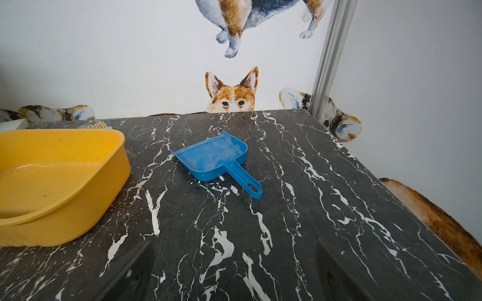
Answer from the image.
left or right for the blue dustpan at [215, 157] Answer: left
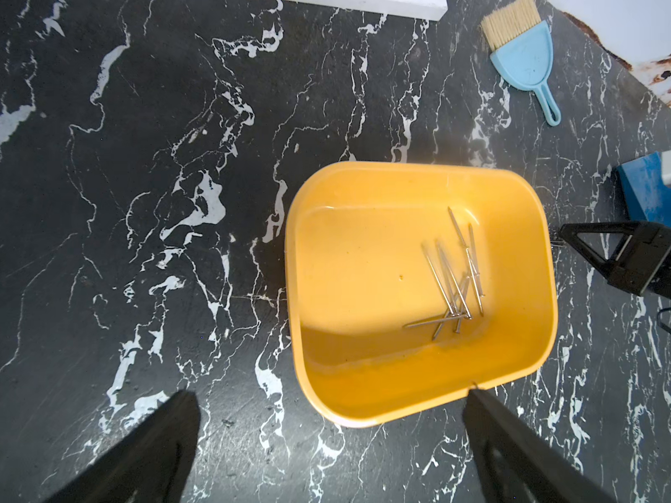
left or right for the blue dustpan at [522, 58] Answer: right
